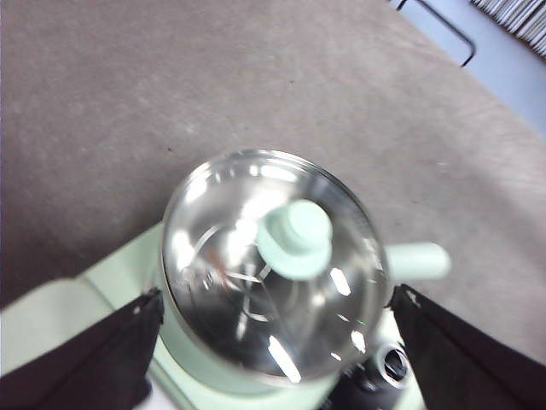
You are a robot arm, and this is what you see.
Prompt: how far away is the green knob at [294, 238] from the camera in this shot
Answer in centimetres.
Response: approximately 22.3cm

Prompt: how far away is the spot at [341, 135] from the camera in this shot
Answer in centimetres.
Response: approximately 54.5cm

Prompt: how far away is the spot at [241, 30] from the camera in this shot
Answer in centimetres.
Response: approximately 58.2cm

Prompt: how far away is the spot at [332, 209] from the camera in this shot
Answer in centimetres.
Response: approximately 30.0cm

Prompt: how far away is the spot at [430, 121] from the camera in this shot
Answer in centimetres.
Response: approximately 63.1cm

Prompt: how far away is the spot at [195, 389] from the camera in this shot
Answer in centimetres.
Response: approximately 28.0cm

